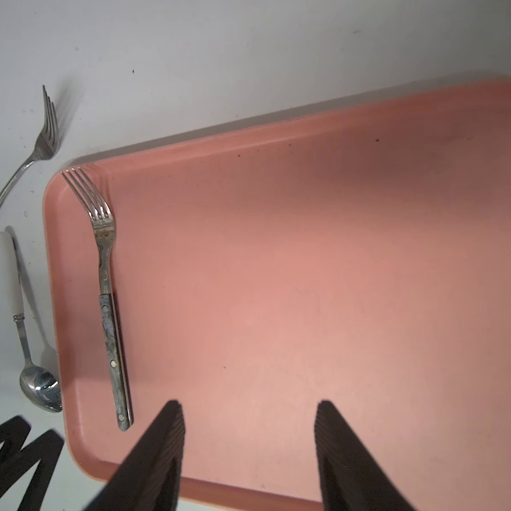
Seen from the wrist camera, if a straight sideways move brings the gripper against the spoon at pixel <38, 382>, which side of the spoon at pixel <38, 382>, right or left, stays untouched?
left
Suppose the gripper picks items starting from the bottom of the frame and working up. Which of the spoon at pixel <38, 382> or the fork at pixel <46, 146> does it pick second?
the fork
